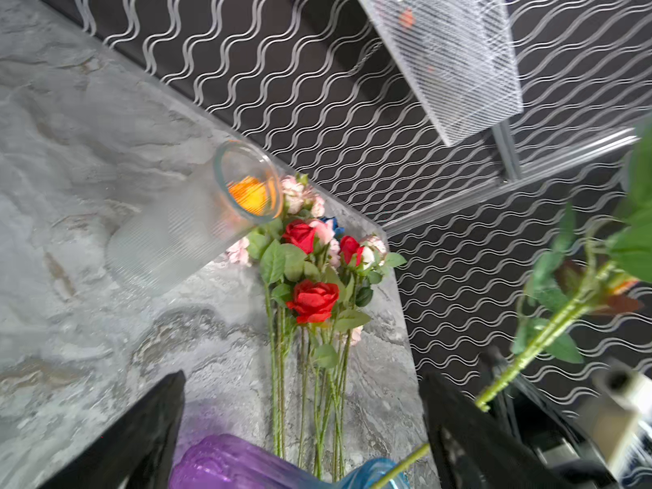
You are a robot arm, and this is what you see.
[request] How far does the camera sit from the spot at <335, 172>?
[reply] Maybe 707 millimetres.
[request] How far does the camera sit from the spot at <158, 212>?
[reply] Maybe 236 millimetres.
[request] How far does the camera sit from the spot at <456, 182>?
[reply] Maybe 825 millimetres.
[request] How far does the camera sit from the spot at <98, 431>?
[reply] Maybe 242 millimetres.
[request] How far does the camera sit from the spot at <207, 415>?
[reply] Maybe 324 millimetres.
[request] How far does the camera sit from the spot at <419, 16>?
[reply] Maybe 292 millimetres.
